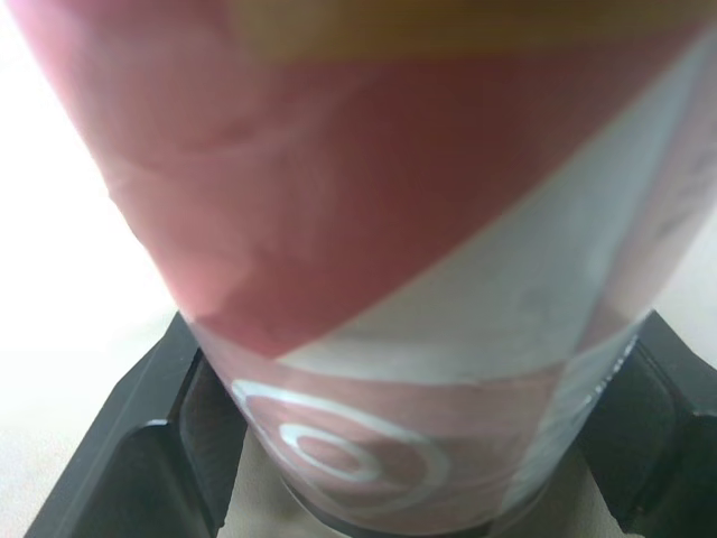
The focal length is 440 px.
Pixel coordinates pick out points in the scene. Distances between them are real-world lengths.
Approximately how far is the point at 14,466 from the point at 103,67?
85mm

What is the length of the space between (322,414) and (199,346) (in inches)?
0.92

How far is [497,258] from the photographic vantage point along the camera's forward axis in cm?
4.6

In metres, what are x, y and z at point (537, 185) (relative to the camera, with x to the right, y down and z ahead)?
(0.017, -0.008, 0.042)

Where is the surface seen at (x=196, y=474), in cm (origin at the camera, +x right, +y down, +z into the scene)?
(-2.3, 2.9, 6.2)

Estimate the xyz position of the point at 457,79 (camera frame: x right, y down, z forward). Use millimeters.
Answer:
(8, -16, 37)

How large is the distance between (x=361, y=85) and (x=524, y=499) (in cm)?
6.5

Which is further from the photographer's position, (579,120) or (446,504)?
(446,504)

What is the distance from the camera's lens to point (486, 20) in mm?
34

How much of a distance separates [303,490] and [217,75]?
6.0 centimetres

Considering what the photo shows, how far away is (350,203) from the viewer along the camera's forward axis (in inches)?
1.69

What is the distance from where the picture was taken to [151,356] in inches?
2.54

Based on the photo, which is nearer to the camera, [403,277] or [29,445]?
[403,277]

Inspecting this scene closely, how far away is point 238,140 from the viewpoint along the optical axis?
0.04 meters

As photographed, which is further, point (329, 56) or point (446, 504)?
point (446, 504)

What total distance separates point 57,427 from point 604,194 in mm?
108

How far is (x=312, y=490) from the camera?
0.07 m

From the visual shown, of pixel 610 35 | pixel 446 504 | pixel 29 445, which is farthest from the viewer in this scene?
pixel 29 445

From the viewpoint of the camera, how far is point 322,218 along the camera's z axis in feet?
0.14

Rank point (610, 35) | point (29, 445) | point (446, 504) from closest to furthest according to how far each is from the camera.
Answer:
point (610, 35) → point (446, 504) → point (29, 445)

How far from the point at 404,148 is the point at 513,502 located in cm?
5.7

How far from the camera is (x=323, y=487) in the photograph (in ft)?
0.21

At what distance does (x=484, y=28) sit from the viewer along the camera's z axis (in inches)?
1.35
